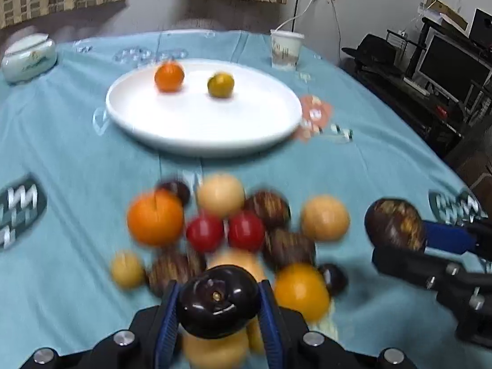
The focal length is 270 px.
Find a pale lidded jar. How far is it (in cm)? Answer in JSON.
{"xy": [30, 58], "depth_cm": 39.7}
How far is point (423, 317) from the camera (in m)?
0.176
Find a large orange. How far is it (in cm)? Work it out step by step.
Location: (155, 220)
Opposite edges: (127, 222), (184, 215)
Span in pixels = √((184 − 127)² + (222 − 215)²) = 57 px
Actual span ≈ 4.3 cm
Distance from the camera = focal length × actual span / span in pixels = 270 × 4.3 / 57 = 20.4 cm
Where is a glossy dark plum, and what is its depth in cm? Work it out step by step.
Location: (218, 307)
Opposite edges: (181, 326), (256, 280)
Span in pixels = √((256 − 181)² + (326 − 280)²) = 88 px
Actual span ≈ 3.5 cm
Distance from the camera = focal length × actual span / span in pixels = 270 × 3.5 / 88 = 10.7 cm
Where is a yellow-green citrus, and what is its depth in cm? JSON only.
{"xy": [220, 85], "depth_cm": 35.3}
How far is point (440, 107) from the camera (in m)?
0.770
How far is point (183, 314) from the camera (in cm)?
10.1
